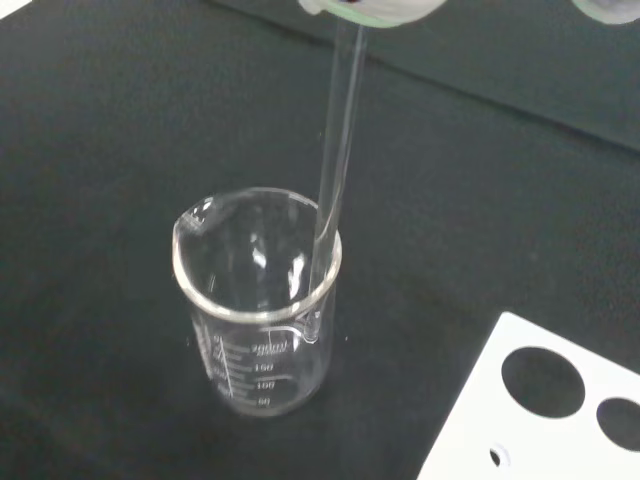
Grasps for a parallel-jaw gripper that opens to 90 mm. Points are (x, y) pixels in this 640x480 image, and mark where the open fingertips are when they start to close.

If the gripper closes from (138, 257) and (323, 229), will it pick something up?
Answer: No

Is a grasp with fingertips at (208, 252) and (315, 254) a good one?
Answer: No

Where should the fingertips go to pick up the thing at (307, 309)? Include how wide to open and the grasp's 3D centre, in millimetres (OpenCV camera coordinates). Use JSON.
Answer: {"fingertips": [[163, 253], [360, 260]], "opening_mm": 90, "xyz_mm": [-28, 7, 280]}

